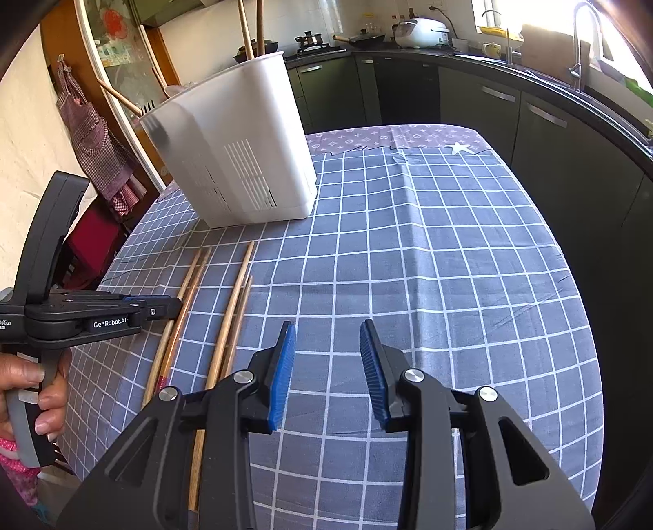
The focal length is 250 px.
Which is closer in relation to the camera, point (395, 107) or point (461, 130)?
point (461, 130)

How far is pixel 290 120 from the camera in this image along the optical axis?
18.1 cm

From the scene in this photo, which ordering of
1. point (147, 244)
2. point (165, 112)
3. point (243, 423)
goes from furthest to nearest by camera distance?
point (147, 244) → point (165, 112) → point (243, 423)

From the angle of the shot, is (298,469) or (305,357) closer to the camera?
(298,469)

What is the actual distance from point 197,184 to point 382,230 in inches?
7.39

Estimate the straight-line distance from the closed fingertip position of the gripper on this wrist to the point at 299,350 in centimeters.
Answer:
4.4

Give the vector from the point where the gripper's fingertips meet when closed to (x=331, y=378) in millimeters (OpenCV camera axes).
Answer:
(3, 32, 19)

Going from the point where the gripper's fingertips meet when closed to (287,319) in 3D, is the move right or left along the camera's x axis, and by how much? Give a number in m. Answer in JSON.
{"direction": "left", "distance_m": 0.028}

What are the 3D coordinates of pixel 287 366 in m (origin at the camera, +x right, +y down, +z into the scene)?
(-0.015, 0.040, 0.097)

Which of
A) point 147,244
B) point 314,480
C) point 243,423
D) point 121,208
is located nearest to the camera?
point 243,423

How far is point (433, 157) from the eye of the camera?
277 millimetres

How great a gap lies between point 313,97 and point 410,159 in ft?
5.098

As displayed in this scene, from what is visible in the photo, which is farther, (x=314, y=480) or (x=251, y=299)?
(x=251, y=299)

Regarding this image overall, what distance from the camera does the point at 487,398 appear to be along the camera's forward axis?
0.061 metres

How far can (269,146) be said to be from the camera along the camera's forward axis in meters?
0.183

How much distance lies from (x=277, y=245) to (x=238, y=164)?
0.084 metres

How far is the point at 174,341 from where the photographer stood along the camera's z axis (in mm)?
186

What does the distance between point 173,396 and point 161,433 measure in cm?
1.6

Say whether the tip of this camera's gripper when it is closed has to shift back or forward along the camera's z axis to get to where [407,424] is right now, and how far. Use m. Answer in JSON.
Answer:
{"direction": "back", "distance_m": 0.065}

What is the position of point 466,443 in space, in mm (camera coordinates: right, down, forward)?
(46, 56, 56)

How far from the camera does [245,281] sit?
0.215 meters

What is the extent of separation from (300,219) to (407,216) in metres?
0.105

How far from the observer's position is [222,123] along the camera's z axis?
165 mm

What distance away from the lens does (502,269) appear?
164mm

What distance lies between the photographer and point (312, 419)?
13.3 cm

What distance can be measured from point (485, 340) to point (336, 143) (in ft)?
1.099

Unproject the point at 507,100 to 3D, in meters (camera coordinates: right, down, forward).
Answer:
(0.526, -0.487, 0.450)
